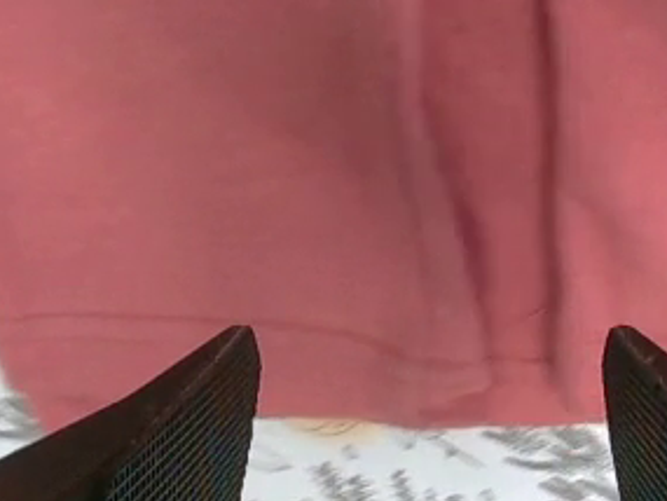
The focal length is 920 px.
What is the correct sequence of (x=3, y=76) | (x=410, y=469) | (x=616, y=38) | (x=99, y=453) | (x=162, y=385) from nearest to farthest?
(x=99, y=453) → (x=162, y=385) → (x=616, y=38) → (x=3, y=76) → (x=410, y=469)

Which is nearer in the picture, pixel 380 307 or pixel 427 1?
pixel 427 1

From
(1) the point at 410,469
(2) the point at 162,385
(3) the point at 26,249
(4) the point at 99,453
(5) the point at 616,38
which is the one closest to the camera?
(4) the point at 99,453

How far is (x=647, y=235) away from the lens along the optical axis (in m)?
0.19

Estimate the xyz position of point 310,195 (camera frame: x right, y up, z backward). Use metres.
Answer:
(-0.005, 0.012, -0.199)

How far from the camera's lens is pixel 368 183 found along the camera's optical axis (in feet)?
0.64

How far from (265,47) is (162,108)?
1.05 inches

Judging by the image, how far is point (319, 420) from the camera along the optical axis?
23.5 cm

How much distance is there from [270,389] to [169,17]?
0.10 m

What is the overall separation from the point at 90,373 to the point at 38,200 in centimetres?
5.1

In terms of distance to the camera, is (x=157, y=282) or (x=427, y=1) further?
(x=157, y=282)

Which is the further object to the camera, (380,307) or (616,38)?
(380,307)

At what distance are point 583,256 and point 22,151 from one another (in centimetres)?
12.2

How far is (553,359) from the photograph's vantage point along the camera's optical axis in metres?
0.21

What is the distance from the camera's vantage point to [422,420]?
228mm

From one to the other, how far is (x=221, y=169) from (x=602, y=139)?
8.0 cm

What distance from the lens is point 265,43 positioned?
0.18 metres

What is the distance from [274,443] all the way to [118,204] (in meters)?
0.08

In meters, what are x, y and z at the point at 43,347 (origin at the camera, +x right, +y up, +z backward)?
(-0.071, -0.024, -0.237)

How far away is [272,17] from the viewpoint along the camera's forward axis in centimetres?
17.9

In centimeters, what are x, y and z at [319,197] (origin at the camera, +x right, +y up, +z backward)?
(-0.3, 1.1, -19.9)

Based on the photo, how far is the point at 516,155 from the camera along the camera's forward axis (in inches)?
7.28

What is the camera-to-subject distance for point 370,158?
0.19 meters
